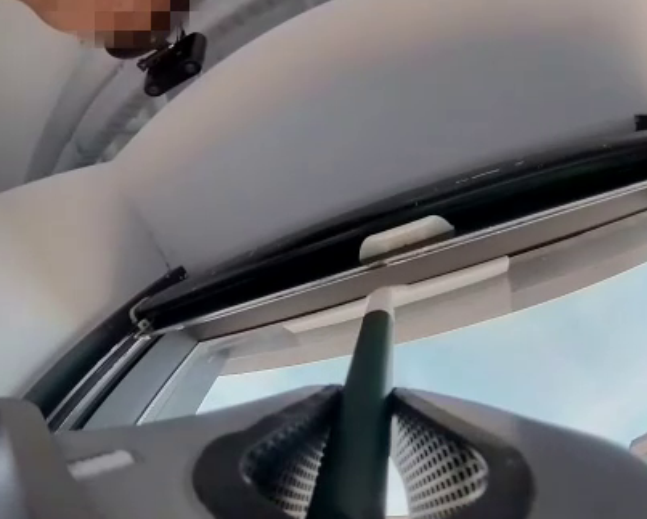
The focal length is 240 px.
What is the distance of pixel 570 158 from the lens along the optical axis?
133 millimetres

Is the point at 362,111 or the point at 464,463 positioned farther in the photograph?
the point at 362,111

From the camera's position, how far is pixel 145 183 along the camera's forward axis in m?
0.374

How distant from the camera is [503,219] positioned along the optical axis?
0.156 meters

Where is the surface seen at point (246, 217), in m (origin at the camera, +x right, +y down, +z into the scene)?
(-0.114, -0.062, 0.361)

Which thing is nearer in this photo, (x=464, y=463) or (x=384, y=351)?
(x=464, y=463)

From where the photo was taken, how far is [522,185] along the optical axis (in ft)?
0.478

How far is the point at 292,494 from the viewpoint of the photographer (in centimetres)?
6.9

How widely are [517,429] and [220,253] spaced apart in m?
0.419

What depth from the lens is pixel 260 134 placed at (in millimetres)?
305

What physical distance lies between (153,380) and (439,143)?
471mm

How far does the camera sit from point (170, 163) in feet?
1.144

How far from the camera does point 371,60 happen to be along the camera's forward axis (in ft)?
0.788

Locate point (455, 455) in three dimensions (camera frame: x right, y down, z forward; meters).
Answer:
(0.038, 0.060, 0.055)

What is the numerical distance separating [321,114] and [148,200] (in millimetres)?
322

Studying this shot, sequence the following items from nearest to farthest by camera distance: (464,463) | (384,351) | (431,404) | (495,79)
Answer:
(464,463)
(431,404)
(384,351)
(495,79)

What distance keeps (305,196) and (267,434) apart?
0.298 meters
